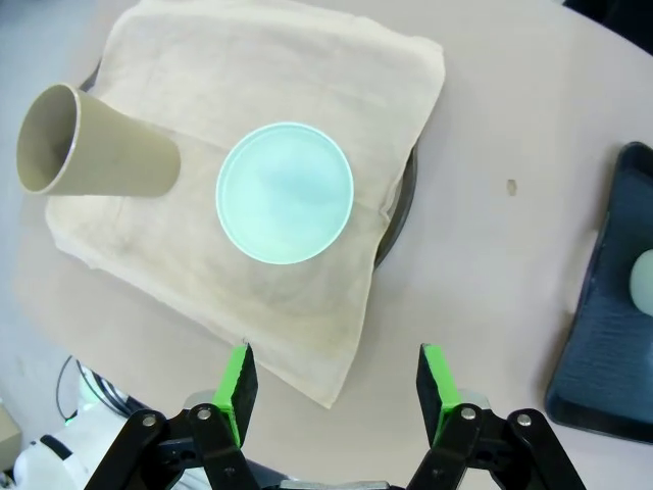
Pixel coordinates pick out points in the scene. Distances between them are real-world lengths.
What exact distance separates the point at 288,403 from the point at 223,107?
306 mm

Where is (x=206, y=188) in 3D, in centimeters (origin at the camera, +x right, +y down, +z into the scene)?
(-12.5, -6.5, 35.2)

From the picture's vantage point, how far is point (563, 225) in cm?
30.4

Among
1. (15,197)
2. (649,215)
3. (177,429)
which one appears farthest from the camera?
(15,197)

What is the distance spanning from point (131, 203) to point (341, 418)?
0.32 m

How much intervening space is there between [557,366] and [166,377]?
405mm

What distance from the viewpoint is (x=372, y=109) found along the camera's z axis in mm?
314

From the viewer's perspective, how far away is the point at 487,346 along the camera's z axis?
0.32m

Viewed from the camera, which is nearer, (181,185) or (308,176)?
(308,176)

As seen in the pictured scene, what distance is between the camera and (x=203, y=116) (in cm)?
35.0

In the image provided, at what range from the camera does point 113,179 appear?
269 millimetres

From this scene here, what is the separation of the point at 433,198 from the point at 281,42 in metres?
0.21

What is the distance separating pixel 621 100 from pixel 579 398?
1.047 ft

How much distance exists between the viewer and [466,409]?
0.10 metres

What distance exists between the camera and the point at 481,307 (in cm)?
31.9

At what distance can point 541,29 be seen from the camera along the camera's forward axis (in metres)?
0.30

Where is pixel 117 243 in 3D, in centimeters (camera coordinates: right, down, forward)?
(-23.5, -1.1, 36.3)

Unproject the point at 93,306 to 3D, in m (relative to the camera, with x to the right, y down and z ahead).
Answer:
(-0.294, 0.066, 0.390)

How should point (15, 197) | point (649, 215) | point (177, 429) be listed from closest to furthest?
point (177, 429)
point (649, 215)
point (15, 197)

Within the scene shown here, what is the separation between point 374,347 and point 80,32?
1.957 feet

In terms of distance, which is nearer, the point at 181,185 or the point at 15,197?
the point at 181,185

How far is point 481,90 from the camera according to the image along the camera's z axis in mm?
314
